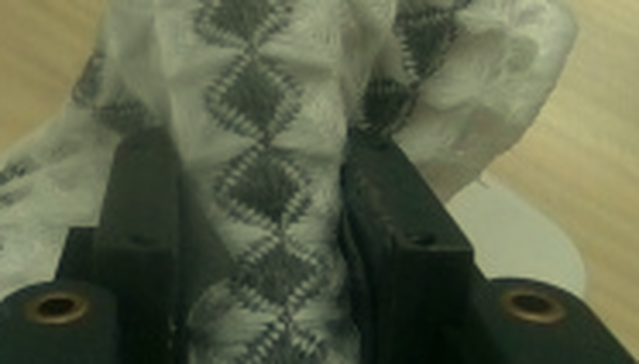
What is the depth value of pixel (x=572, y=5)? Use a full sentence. Relative to the camera, pixel (x=572, y=5) sits at a depth of 0.276 m.
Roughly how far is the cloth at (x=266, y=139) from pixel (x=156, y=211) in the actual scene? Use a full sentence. Between the cloth at (x=266, y=139) and pixel (x=156, y=211), the distance is 0.016 m.
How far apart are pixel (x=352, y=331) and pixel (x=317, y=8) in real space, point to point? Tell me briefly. Straight-line distance, pixel (x=352, y=331) to pixel (x=317, y=8): 0.037 m.
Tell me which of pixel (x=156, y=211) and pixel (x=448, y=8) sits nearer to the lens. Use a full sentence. In this photo, of pixel (x=156, y=211) and pixel (x=448, y=8), the one closer to the camera is pixel (x=156, y=211).
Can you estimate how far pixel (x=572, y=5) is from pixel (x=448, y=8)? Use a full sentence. The vector from pixel (x=448, y=8) to pixel (x=572, y=5) has a length of 0.192 m.
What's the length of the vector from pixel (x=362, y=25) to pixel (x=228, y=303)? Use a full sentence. The estimated distance from pixel (x=228, y=303) to pixel (x=362, y=25) is 0.038 m.
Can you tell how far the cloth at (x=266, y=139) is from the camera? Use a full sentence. The camera sees the cloth at (x=266, y=139) at a depth of 0.086 m.
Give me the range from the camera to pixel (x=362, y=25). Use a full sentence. The range from the camera to pixel (x=362, y=25) is 0.093 m.
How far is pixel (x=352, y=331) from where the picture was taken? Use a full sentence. The estimated depth of pixel (x=352, y=331) from the camera is 0.083 m.
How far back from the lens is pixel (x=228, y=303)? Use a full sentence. The camera is separated from pixel (x=228, y=303) by 0.081 m.
